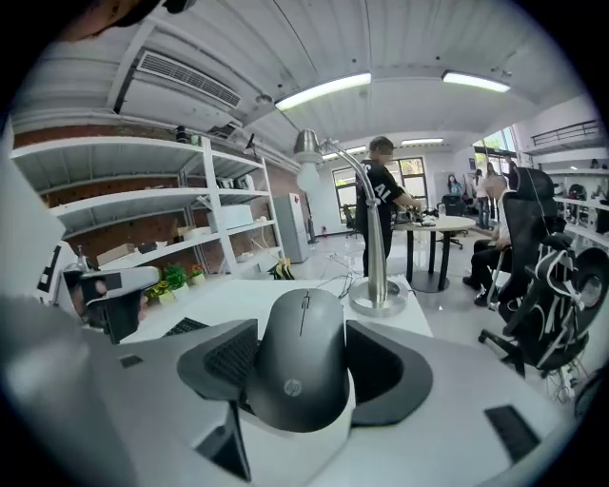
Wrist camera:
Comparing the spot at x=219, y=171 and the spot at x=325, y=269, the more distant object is the spot at x=325, y=269.
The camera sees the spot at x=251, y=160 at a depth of 2.71 m.
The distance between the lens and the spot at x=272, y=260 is 3.07 m.
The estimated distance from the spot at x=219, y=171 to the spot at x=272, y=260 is 1.97 m.
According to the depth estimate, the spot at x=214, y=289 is 0.63 m from the camera.
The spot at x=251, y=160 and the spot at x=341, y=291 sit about 3.29 m from each other.
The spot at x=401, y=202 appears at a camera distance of 1.10 m.
